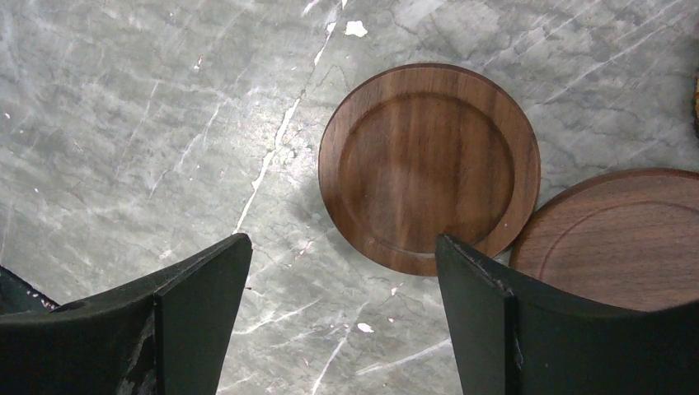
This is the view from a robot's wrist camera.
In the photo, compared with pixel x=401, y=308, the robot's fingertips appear higher.
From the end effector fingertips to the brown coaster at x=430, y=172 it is 2 inches.
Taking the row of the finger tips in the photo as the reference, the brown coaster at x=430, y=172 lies above it.
